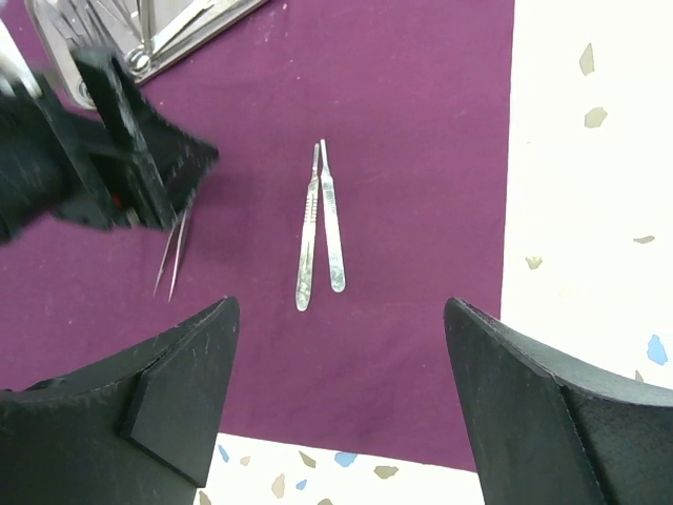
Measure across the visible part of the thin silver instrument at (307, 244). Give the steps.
Physical size ≈ 13.6 cm
Endpoints: (301, 311), (318, 144)
Apparent size = √((318 − 301)² + (311 − 144)²) = 168 px
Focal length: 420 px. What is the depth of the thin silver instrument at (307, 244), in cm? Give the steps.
Depth = focal length × physical size ÷ apparent size = 420 × 13.6 ÷ 168 = 34.0 cm
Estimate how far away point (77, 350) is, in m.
0.370
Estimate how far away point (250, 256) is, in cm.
34.4
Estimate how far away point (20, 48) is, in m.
0.408
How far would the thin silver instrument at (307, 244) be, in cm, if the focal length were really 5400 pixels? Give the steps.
Depth = focal length × physical size ÷ apparent size = 5400 × 13.6 ÷ 168 = 437.1 cm
